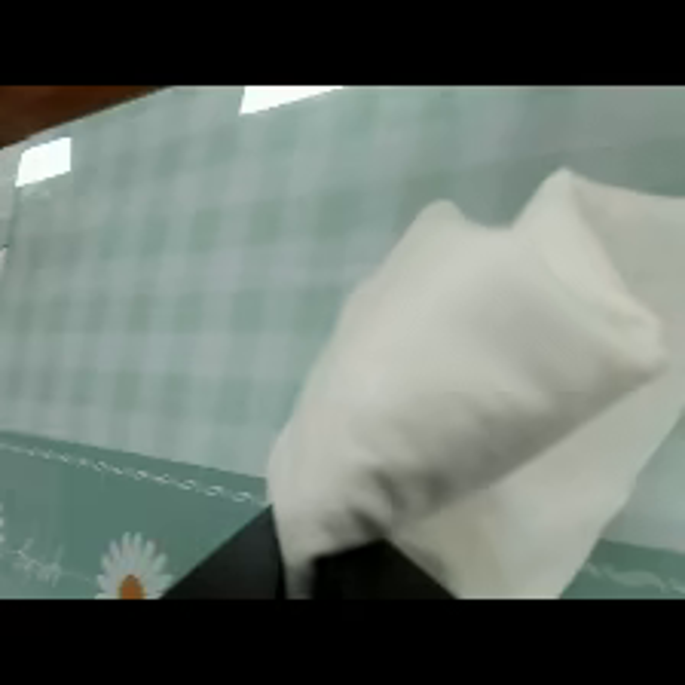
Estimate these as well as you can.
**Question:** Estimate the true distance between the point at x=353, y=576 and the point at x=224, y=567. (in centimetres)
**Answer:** 2.7 cm

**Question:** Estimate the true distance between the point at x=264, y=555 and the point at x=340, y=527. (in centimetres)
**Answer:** 1.8 cm

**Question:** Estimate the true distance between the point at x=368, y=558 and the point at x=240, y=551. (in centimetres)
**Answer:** 2.8 cm

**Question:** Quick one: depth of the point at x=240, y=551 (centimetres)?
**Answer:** 15.4 cm

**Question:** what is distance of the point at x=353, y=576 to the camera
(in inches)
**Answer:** 5.7 in

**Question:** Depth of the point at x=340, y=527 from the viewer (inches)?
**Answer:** 6.0 in

